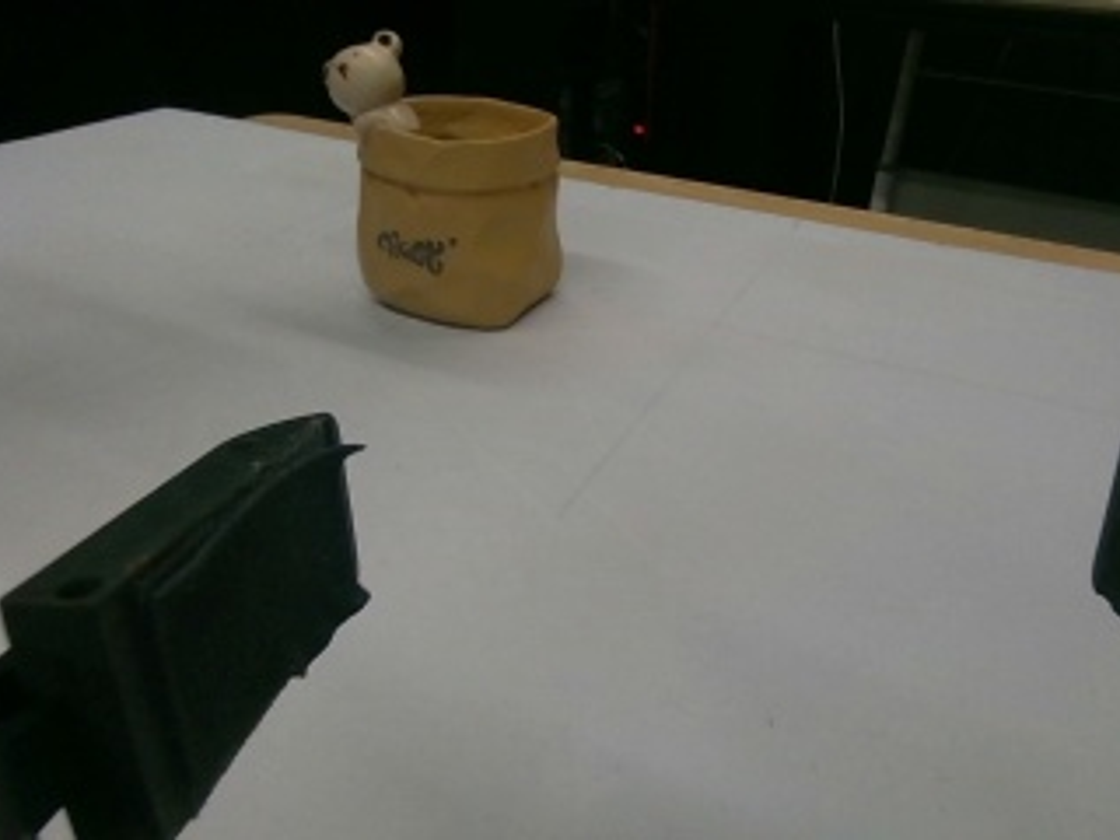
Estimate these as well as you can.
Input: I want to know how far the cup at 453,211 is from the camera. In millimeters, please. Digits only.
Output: 283
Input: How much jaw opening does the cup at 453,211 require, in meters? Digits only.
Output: 0.077
